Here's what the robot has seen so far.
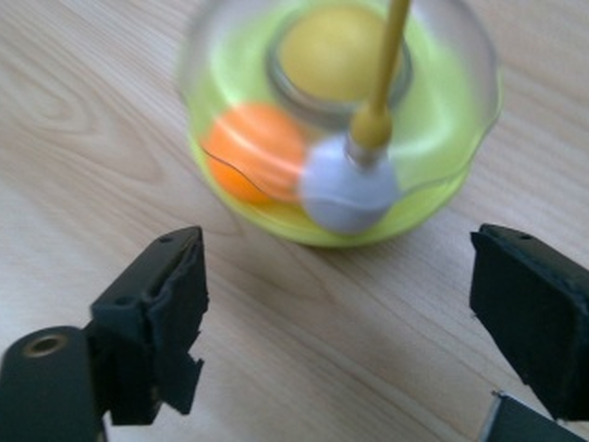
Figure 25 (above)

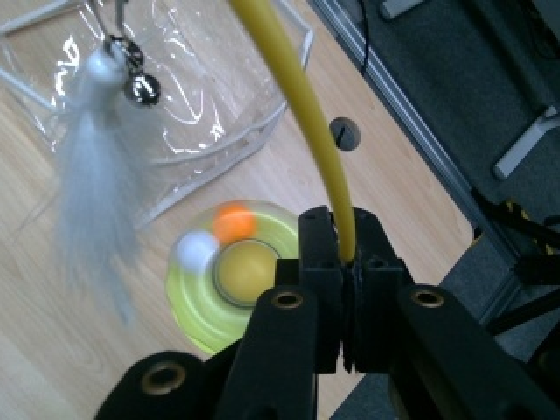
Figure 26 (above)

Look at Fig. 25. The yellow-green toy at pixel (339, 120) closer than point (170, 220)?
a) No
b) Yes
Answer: b)
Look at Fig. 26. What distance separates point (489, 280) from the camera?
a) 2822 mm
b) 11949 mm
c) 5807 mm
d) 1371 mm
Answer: d)
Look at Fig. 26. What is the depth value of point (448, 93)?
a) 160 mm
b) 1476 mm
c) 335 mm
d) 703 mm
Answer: b)
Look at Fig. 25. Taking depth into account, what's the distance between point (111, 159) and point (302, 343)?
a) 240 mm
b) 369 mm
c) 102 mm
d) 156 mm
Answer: c)
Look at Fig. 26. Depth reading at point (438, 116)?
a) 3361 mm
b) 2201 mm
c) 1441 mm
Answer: c)
